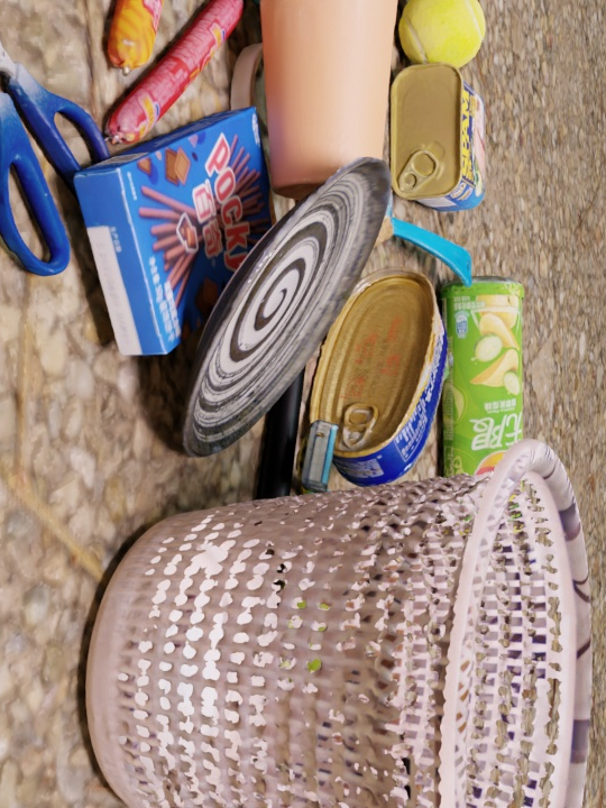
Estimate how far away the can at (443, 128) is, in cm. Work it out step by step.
Opposite edges: (437, 63), (437, 210)
Actual size across the view: about 11.6 cm
Size in pixels = 210 - 63 = 147 px
Focal length: about 1030 px
Distance from the camera = focal length * actual size / size in pixels = 1030 * 11.6 / 147 = 81.3 cm
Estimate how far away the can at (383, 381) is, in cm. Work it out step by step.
Opposite edges: (400, 271), (360, 486)
Actual size across the view: about 14.5 cm
Size in pixels = sqrt((400 - 360)^2 + (486 - 271)^2) = 219 px
Distance from the camera = focal length * actual size / size in pixels = 1030 * 14.5 / 219 = 68.2 cm
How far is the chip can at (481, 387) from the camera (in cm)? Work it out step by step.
Opposite edges: (481, 276), (481, 473)
Actual size across the view: about 16.9 cm
Size in pixels = 473 - 276 = 197 px
Distance from the camera = focal length * actual size / size in pixels = 1030 * 16.9 / 197 = 88.4 cm
